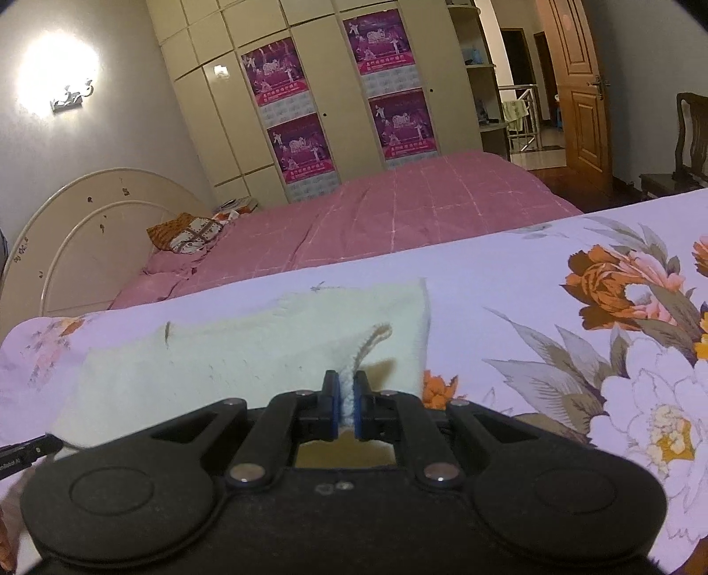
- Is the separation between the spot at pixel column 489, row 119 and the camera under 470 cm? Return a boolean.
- true
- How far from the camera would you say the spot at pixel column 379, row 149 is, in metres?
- From the lens, the spot at pixel column 379, row 149 is about 2.203 m away.
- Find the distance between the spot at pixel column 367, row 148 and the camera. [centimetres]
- The spot at pixel column 367, row 148 is at a depth of 220.3 cm.
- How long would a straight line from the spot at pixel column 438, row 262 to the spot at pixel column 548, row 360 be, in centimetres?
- Straight-line distance, the spot at pixel column 438, row 262 to the spot at pixel column 548, row 360: 15.5 cm.
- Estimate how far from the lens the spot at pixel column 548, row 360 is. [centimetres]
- The distance between the lens and the spot at pixel column 548, row 360 is 18.8 cm.
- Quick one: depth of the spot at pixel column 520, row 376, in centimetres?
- In camera coordinates, the spot at pixel column 520, row 376 has a depth of 18.7 cm.
